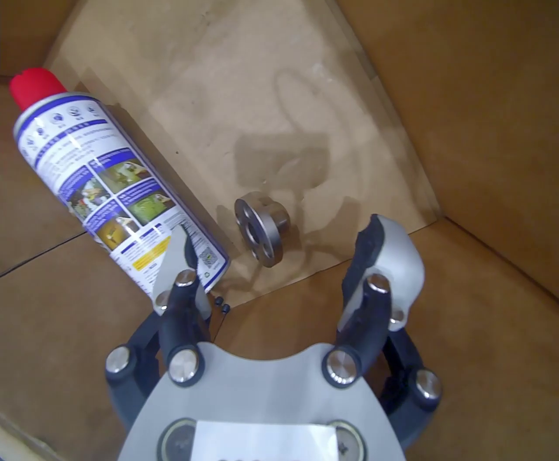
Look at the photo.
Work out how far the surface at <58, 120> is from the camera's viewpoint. about 0.112 meters
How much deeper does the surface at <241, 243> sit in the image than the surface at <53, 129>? about 0.082 meters
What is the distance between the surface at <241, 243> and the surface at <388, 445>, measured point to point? about 0.163 meters
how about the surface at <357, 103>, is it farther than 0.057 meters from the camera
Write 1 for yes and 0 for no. 1
